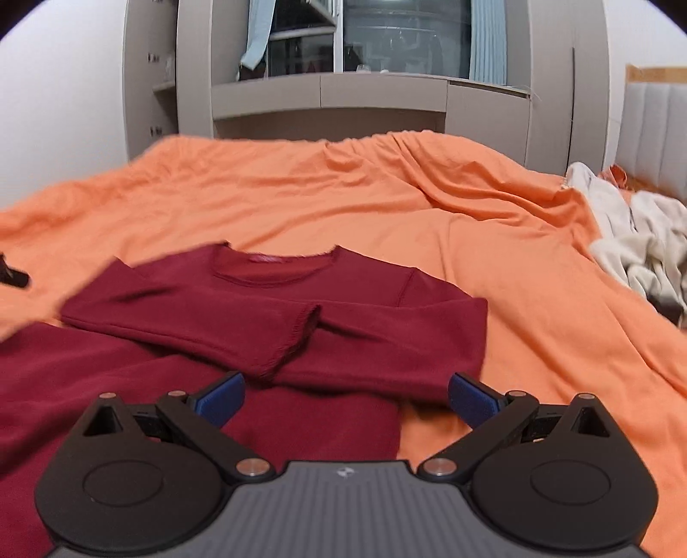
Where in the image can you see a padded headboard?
(652,120)

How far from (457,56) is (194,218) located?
2485mm

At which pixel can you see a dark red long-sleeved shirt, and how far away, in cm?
(274,308), 29.2 cm

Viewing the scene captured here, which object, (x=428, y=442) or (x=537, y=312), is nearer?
(x=428, y=442)

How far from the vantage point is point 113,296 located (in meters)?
0.318

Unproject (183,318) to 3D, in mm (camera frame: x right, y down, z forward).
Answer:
(-159, 19, 281)

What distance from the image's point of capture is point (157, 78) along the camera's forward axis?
1.548m

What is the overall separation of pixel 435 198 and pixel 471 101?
113.7cm

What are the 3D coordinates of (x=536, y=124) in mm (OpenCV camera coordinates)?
(1038, -959, 1333)

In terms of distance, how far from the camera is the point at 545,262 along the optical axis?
38.1cm

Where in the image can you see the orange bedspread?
(429,206)

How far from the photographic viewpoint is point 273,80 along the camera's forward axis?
146.9 centimetres

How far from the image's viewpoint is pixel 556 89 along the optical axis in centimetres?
118.8

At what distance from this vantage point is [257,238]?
0.511 metres

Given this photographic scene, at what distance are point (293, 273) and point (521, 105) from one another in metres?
1.698

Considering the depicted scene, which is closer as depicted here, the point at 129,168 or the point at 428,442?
the point at 428,442

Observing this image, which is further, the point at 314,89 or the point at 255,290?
the point at 314,89

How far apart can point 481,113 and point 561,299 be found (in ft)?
5.089

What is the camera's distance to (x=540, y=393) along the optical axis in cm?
24.2

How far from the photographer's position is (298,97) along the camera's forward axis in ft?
4.962
